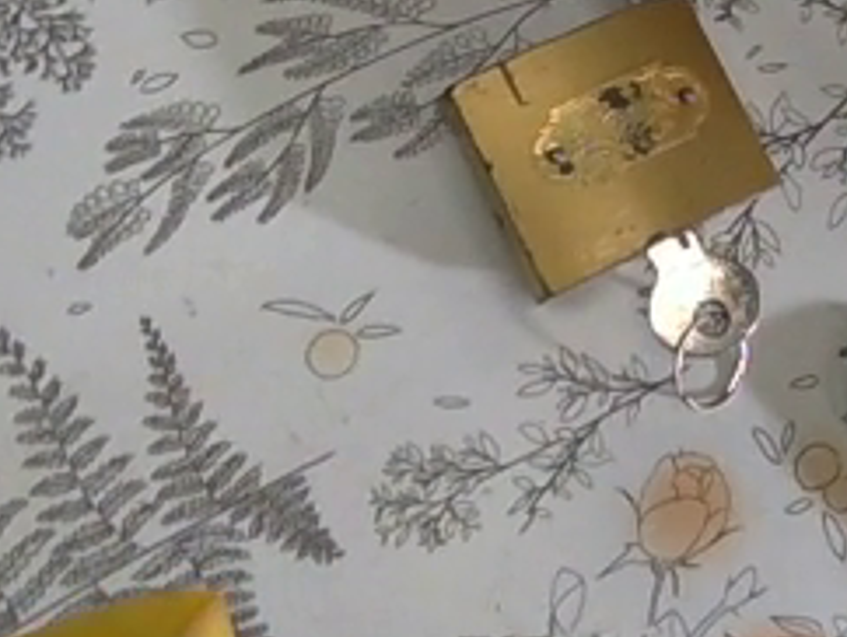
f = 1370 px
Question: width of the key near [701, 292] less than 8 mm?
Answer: no

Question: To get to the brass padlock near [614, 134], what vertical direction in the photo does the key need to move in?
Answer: up

